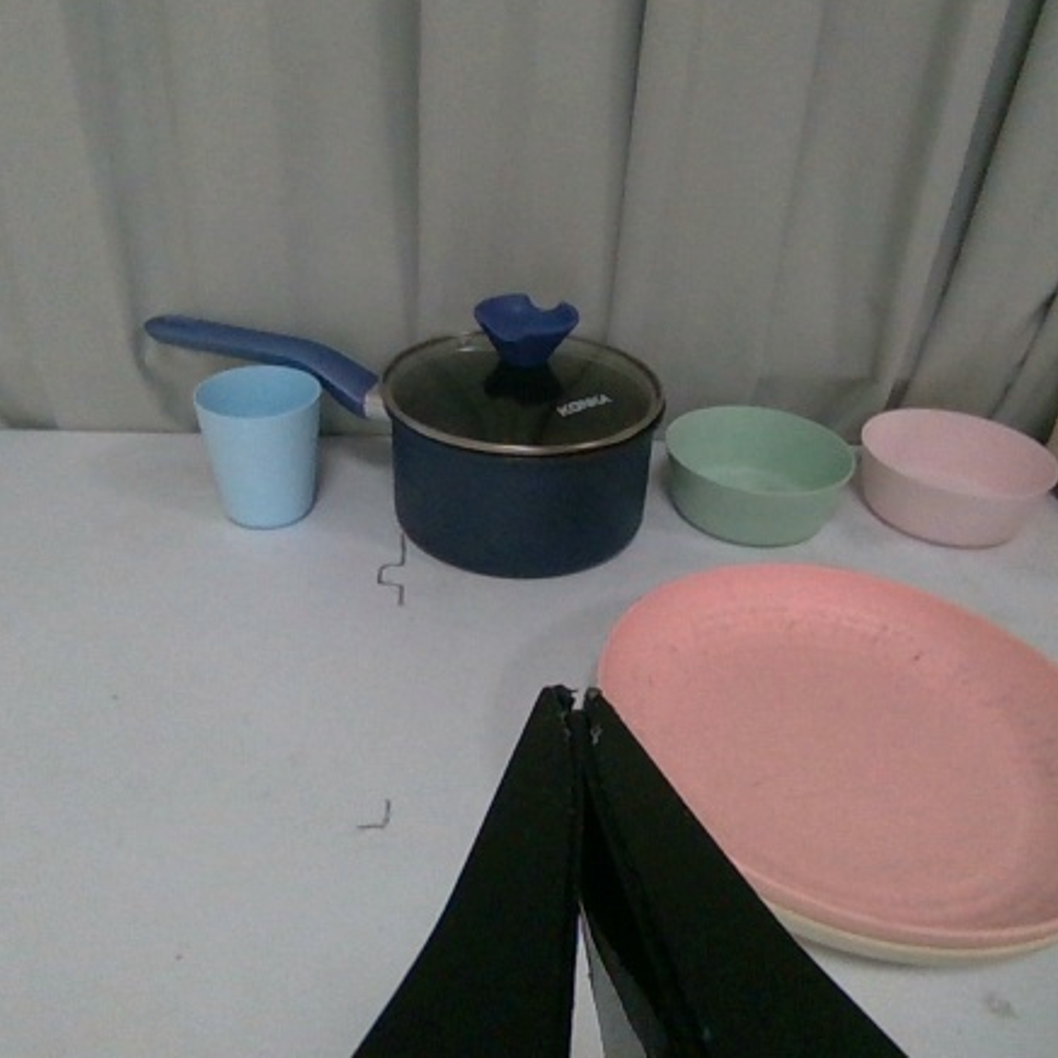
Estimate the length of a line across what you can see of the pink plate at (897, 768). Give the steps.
Real span ≈ 22.3 cm
Edges: (736, 568), (1049, 944)
Apparent span = √((1049 − 736)² + (944 − 568)²) = 489 px
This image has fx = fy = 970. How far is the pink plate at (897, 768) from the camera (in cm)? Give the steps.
Depth = focal length × real span / apparent span = 970 × 22.3 / 489 = 44.2 cm
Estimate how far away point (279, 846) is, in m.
0.396
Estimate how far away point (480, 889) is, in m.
0.070
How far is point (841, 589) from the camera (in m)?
0.514
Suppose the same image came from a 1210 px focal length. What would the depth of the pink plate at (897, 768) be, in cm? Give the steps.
Depth = focal length × real span / apparent span = 1210 × 22.3 / 489 = 55.2 cm
